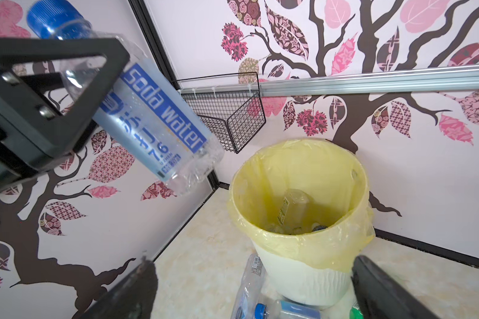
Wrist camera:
If this image were rotated 180 degrees, which side of the blue-labelled bottle @ 145,114 would the gripper be on, left or right?

left

Suppose a hand presses on the camera-view right side of the blue-labelled bottle @ 145,114 and shoves it sideways; will the blue-labelled bottle @ 145,114 go toward the gripper or away from the gripper?

away from the gripper

If the photo were rotated 90 degrees clockwise, which would be further left: the blue cap @ 52,12 or the blue-labelled bottle @ 145,114?

the blue-labelled bottle

In the camera's view, shifting the gripper which way, left or right, would widen the sideways gap to the blue cap @ 52,12?

right

